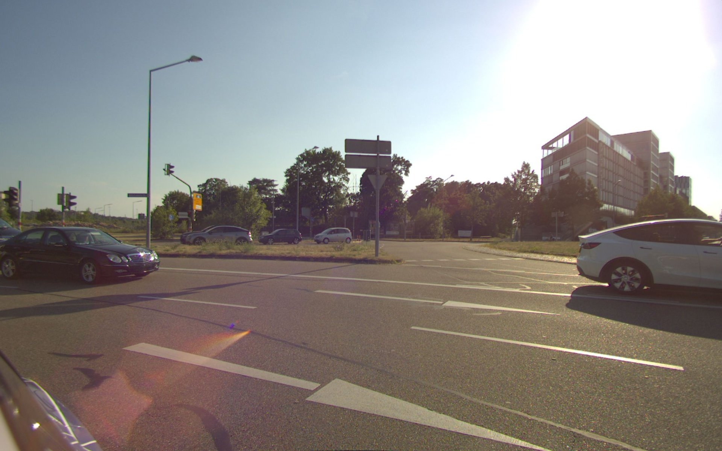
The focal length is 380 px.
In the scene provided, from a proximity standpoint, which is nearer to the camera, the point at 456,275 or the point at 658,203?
the point at 456,275

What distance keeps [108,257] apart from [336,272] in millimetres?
6592

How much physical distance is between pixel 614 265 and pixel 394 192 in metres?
60.2

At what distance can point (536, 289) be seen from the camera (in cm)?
912

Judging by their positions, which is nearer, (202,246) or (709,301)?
(709,301)

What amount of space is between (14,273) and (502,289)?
13.0 meters

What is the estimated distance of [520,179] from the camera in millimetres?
62914

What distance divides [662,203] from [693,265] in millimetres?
89510

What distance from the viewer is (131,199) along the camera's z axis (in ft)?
66.5

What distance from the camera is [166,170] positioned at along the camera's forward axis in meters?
28.1

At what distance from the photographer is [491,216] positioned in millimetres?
61852

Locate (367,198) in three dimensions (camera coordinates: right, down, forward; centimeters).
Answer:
(227, -484, 7284)

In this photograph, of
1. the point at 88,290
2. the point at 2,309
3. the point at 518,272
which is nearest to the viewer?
the point at 2,309

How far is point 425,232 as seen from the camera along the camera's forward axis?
253 feet

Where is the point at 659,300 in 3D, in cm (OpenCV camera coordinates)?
(626, 153, 772)

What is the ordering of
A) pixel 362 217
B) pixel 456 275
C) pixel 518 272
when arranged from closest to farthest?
1. pixel 456 275
2. pixel 518 272
3. pixel 362 217

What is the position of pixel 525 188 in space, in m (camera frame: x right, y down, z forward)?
(28.04, -5.64, 61.68)

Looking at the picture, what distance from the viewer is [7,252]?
10311 mm

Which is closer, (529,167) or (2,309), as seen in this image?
(2,309)

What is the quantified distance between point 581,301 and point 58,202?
25627 millimetres

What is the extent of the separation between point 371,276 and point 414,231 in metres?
67.3

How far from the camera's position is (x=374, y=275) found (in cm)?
1179

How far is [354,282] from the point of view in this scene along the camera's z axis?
34.9 ft
